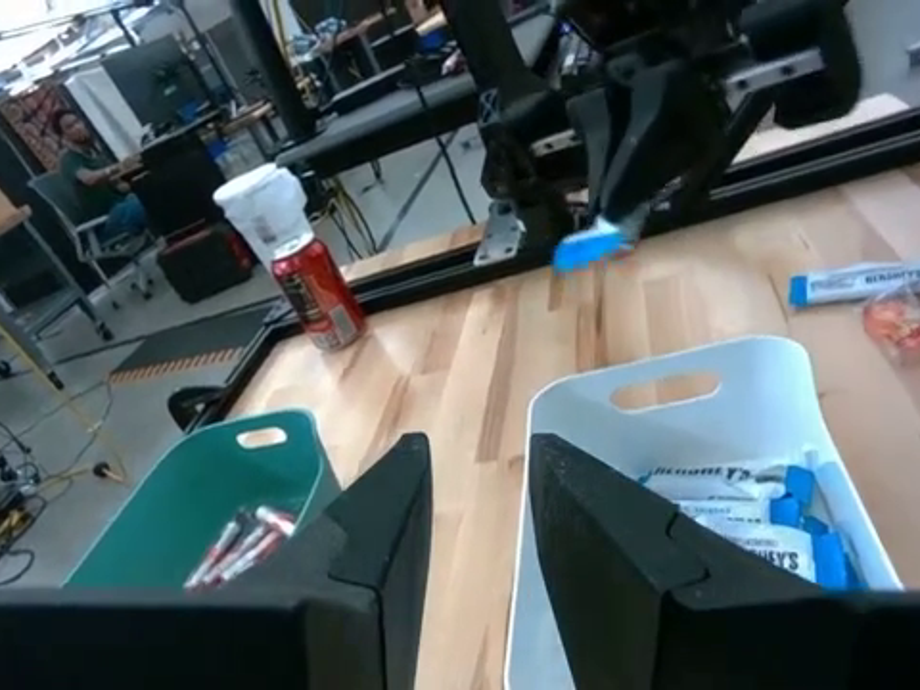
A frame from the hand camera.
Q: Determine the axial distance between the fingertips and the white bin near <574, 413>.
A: Approximately 22.4 centimeters.
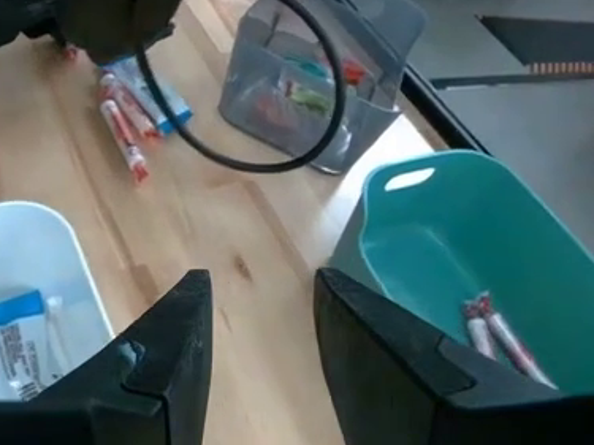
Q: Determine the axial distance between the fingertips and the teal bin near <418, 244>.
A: Approximately 26.7 centimeters.
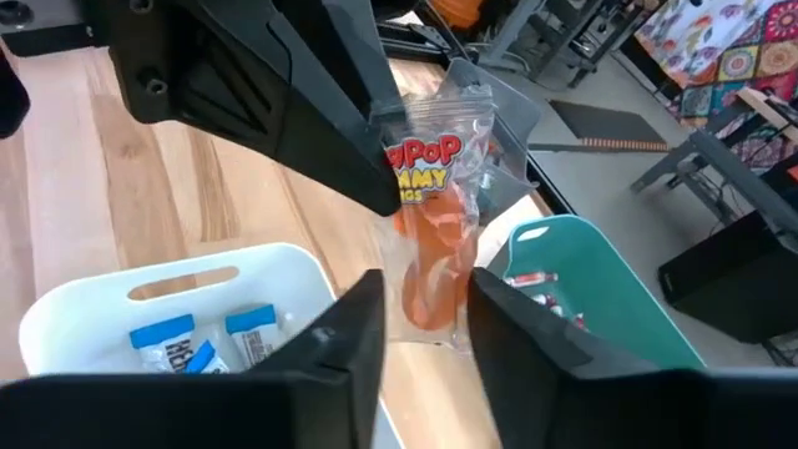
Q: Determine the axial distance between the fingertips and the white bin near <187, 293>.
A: Approximately 10.5 centimeters.
